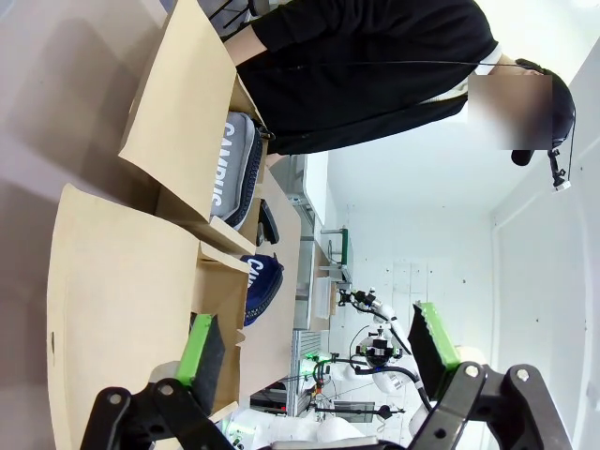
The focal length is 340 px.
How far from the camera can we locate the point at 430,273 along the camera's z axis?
3.412 metres

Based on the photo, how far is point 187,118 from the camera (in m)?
0.325

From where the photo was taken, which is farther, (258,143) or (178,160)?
(258,143)

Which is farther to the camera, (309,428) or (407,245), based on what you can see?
(407,245)

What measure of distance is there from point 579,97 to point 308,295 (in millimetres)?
2507

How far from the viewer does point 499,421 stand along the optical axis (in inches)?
3.28

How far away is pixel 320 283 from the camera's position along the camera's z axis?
2238mm

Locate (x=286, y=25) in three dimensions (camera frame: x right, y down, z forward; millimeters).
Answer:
(-27, -414, 605)

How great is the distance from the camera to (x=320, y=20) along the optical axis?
59.6cm

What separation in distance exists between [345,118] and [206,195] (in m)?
0.504

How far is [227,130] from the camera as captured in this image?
1.776 feet

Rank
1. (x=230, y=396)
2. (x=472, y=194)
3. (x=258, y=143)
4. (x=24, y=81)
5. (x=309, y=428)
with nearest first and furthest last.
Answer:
(x=24, y=81) < (x=230, y=396) < (x=258, y=143) < (x=309, y=428) < (x=472, y=194)

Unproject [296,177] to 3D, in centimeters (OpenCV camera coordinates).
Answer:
(-1.4, -23.5, 151.6)

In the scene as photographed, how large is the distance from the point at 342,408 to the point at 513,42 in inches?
122.46

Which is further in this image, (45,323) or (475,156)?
(475,156)

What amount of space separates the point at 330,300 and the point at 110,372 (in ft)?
7.636

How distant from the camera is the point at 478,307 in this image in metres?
3.154

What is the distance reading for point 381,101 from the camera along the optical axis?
741 mm

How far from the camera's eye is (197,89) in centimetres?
34.4

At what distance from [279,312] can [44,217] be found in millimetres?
831

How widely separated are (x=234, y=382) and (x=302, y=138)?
1.969ft

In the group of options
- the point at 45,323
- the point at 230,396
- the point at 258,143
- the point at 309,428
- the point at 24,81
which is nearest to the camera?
the point at 24,81

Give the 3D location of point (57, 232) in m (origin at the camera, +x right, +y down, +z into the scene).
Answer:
(-0.167, 0.001, 0.193)
